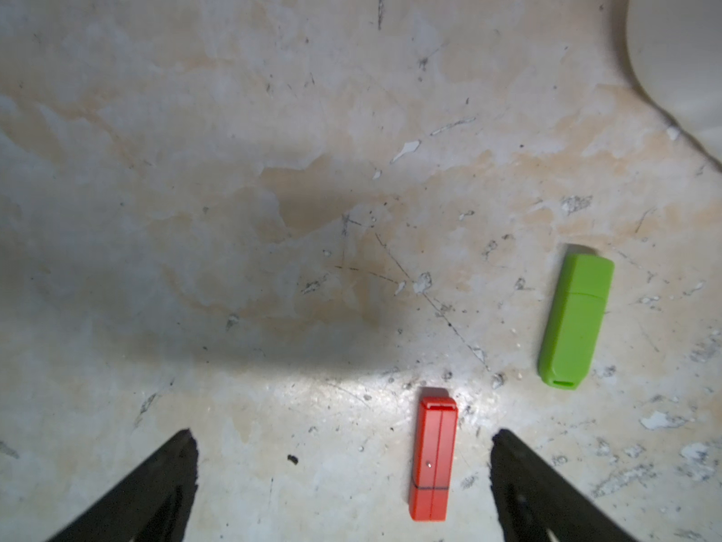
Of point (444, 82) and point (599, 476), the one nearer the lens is point (444, 82).
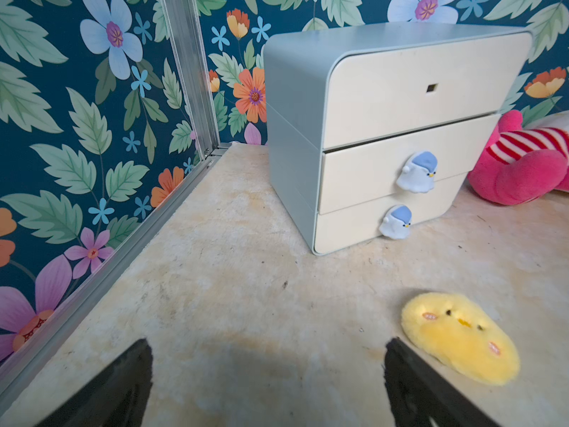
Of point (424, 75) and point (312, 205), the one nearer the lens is point (424, 75).
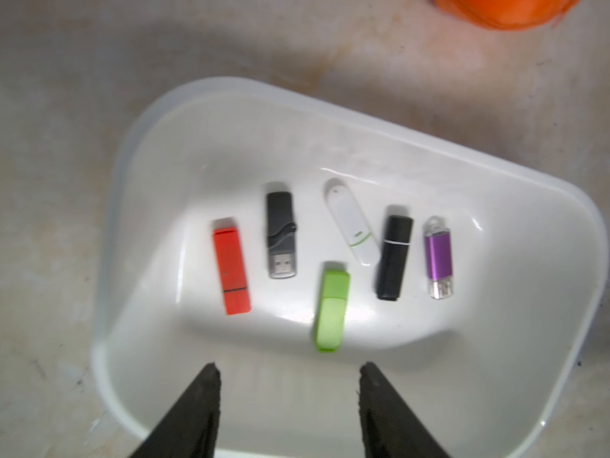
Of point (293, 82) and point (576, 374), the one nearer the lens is point (293, 82).
